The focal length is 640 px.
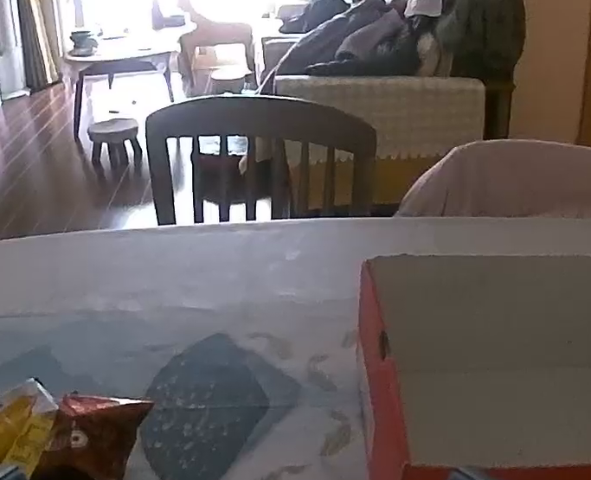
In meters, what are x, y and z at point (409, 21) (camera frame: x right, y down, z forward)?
(0.432, -0.825, 2.294)

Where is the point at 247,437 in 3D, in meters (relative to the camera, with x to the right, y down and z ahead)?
(-0.034, 0.144, 0.454)

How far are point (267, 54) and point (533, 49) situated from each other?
121.6 cm

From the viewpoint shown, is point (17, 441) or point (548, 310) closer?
point (17, 441)

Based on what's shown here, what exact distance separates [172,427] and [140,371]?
7.8 cm

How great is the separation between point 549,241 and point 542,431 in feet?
1.109

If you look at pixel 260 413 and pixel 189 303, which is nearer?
pixel 260 413

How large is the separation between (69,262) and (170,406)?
0.280 meters

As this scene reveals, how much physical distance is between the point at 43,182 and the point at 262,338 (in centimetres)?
281.9

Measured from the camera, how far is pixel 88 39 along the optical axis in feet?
11.985

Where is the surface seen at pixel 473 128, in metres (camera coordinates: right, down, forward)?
(0.609, -0.390, 2.128)

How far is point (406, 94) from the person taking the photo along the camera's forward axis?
6.770 feet

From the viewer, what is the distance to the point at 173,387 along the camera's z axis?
503 millimetres

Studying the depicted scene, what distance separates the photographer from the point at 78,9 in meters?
4.576

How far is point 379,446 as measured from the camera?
14.82 inches

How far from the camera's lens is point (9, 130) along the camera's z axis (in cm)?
394.5

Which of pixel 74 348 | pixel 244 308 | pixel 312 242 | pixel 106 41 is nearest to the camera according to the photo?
pixel 74 348

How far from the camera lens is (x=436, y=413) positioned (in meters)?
0.466

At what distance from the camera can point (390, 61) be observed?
2156mm

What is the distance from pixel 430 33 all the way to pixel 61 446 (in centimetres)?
210.5

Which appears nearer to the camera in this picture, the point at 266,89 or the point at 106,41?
the point at 266,89

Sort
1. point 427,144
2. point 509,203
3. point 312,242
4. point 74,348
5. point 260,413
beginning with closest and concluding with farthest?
point 260,413 → point 74,348 → point 312,242 → point 509,203 → point 427,144

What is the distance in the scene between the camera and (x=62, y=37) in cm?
461.8
